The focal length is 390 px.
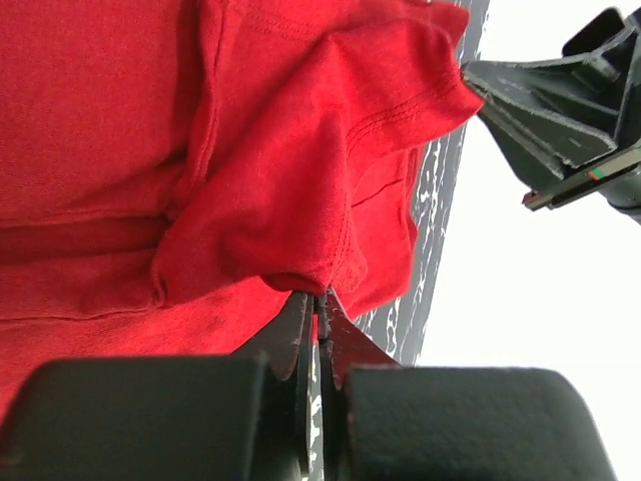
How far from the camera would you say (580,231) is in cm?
44.3

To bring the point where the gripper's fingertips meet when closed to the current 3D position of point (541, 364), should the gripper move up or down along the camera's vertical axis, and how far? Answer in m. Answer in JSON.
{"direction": "down", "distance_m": 0.134}

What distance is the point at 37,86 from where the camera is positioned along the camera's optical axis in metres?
0.101

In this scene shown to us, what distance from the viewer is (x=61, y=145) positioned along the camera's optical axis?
0.110 meters

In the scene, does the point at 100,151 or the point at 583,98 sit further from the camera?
the point at 583,98

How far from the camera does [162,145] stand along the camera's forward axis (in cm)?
13.5

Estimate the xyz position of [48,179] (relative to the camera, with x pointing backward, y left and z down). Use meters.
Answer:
(-0.109, 0.077, -0.018)

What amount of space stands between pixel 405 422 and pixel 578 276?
1.688 feet

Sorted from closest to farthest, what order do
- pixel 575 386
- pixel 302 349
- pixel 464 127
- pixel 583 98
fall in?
pixel 302 349, pixel 583 98, pixel 464 127, pixel 575 386

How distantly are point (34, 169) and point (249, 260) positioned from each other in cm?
6.6

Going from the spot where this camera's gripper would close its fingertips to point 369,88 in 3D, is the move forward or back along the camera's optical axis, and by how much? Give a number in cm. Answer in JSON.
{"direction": "forward", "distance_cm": 3.4}

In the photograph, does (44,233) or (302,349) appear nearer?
(302,349)

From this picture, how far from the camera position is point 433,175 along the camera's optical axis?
388 mm

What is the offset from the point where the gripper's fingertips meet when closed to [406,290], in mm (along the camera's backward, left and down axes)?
(-191, -75, 21)

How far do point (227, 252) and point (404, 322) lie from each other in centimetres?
32.7

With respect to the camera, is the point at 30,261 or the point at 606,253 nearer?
the point at 30,261

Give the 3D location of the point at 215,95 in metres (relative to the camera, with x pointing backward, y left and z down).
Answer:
(-0.138, 0.038, -0.053)

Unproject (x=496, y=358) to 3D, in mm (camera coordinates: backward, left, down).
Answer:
(-522, -234, 153)

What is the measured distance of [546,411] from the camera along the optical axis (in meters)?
0.031

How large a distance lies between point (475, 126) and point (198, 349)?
1.377ft

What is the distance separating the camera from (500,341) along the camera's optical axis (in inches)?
20.24

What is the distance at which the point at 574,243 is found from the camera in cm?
44.8

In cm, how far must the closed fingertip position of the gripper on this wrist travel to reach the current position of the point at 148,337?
7.0

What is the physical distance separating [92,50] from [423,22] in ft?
0.479

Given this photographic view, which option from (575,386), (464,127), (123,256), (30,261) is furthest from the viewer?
(575,386)

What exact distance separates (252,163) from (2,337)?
0.093 metres

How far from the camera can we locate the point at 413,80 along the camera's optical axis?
187 mm
